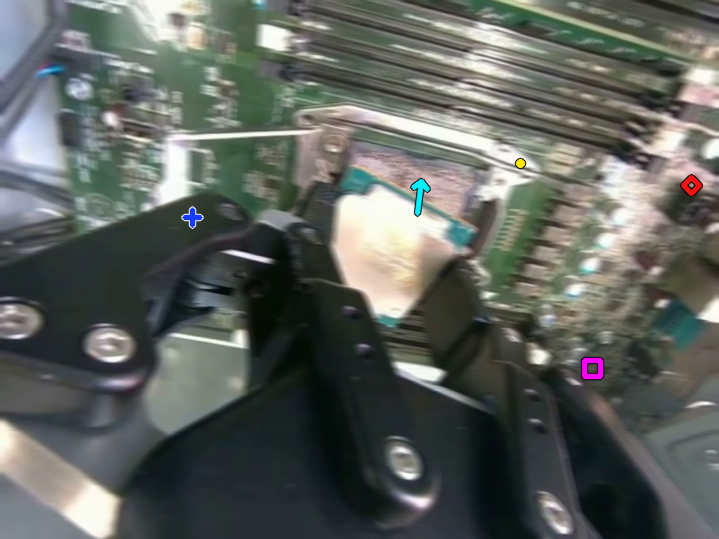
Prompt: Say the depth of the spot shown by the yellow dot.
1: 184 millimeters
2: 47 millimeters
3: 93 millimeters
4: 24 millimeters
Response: 1: 184 millimeters

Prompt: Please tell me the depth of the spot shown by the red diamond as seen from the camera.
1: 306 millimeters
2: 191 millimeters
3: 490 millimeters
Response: 2: 191 millimeters

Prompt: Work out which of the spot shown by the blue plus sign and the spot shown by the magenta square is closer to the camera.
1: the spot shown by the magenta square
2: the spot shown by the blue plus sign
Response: 2: the spot shown by the blue plus sign

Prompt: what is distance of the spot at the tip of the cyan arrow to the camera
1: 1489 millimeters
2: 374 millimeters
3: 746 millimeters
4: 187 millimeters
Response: 4: 187 millimeters

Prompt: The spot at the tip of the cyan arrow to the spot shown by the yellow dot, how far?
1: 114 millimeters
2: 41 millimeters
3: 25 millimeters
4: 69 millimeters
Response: 2: 41 millimeters

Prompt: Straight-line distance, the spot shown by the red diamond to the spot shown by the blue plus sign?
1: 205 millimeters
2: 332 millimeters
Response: 1: 205 millimeters

